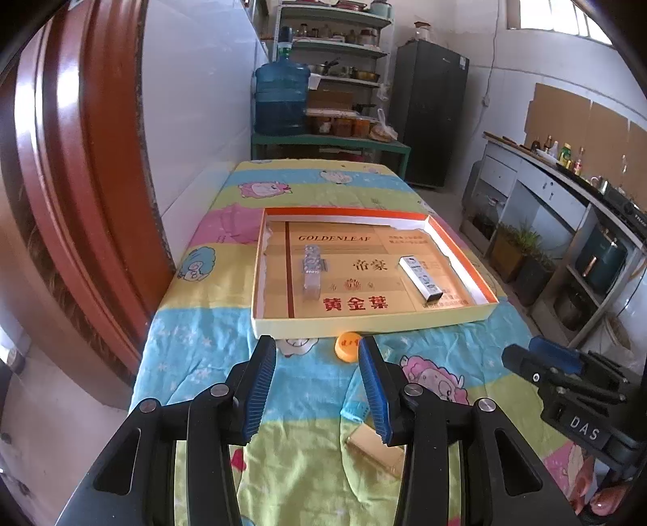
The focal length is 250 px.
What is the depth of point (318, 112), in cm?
104.9
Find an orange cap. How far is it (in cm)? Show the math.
Location: (347, 346)
Edges: (345, 361), (349, 331)
Span in pixels = sqrt((349 - 345)**2 + (361 - 331)**2) = 30 px
Physical span ~ 3.0 cm
Depth = focal length * physical span / span in pixels = 250 * 3.0 / 30 = 25.0 cm
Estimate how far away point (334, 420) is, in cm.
18.7
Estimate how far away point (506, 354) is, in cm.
14.4
